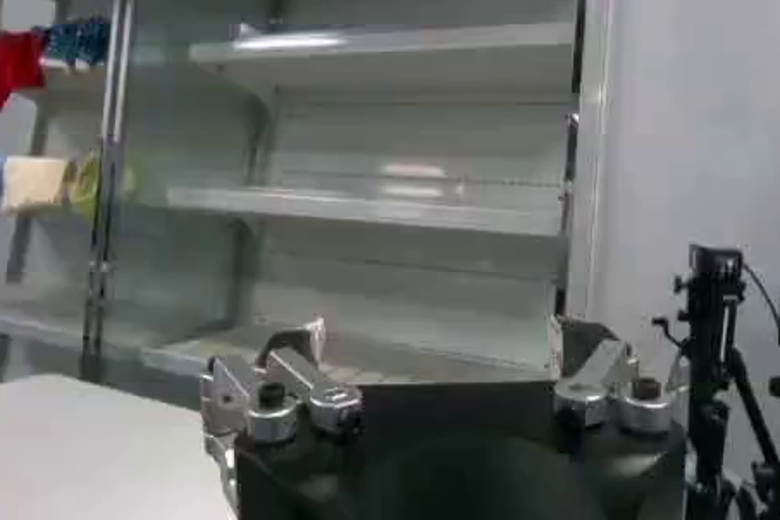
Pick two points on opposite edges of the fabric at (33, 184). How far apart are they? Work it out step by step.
Real span ≈ 13.6 cm
Edges: (32, 209), (36, 158)
Span in pixels = sqrt((36 - 32)^2 + (209 - 158)^2) = 51 px
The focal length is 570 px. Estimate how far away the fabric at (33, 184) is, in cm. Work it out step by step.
Depth = focal length * real span / span in pixels = 570 * 13.6 / 51 = 152.0 cm
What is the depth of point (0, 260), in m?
2.036
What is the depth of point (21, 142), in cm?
201.9
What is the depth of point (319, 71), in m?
1.362
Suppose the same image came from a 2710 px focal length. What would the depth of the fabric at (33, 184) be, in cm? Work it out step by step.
Depth = focal length * real span / span in pixels = 2710 * 13.6 / 51 = 722.7 cm
